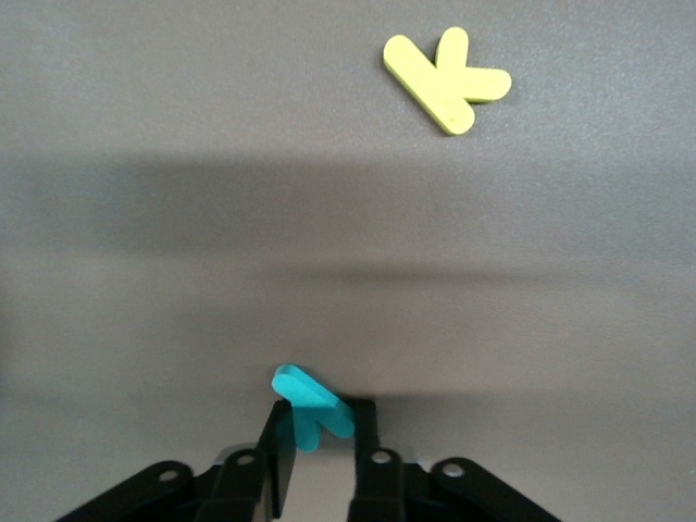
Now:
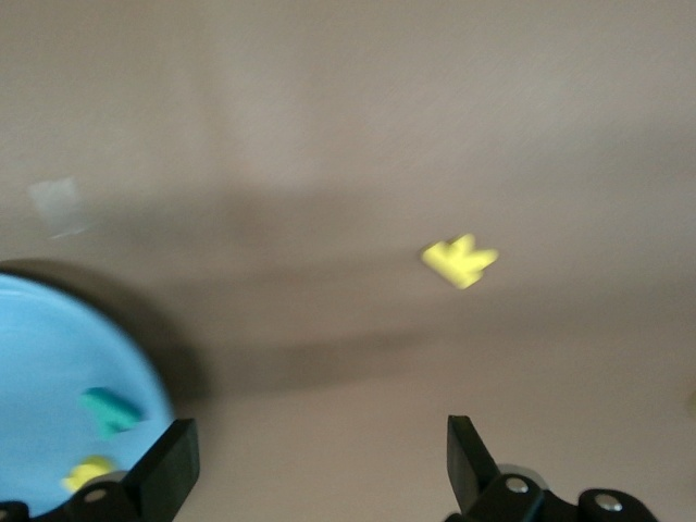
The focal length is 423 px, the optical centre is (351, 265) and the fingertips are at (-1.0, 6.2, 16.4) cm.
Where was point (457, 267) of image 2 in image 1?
[447, 87]
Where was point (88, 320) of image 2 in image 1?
out of view
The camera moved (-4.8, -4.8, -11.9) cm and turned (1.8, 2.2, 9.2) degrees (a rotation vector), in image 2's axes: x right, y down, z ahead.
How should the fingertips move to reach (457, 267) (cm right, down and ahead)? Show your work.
Match in image 1: (447, 87)
Lens distortion: small
With the camera's turn undone = (447, 87) rotated by (-1.8, -2.2, -9.2) degrees = (401, 92)
Parallax in y = 92 - 267 = -175 px
Pixels from centre = 92 - 265 = -173 px
Depth = (focal length * move down - pixels from centre * move ahead) / parallax = (423 * (-4.8) - (-173) * (-11.9)) / (-175) = (-2030.4 - 2058.7) / (-175) = -4089.1 / (-175) = 23.4 cm
Right of the camera = (x - centre x) * depth / focal length = (457 - 351) * 23.4 / 423 = 5.9 cm
Down from the camera = (y - centre y) * depth / focal length = (267 - 265) * 23.4 / 423 = 0.1 cm
From the fingertips = (right, down, depth) - fingertips = (5.9, 0.1, 23.4) - (-1.0, 6.2, 16.4) = (6.9, -6.1, 7.0) cm
Between the fingers? no
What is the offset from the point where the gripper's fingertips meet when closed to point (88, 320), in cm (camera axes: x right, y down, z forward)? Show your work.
Match in image 1: out of view, so can't triangulate
Estimated depth: about 22.4 cm
Right of the camera: about -14.1 cm
Down from the camera: about 2.9 cm
From the fingertips = (right, down, depth) - fingertips = (-14.1, 2.9, 22.4) - (-1.0, 6.2, 16.4) = (-13.1, -3.3, 6.0) cm
Between the fingers? no
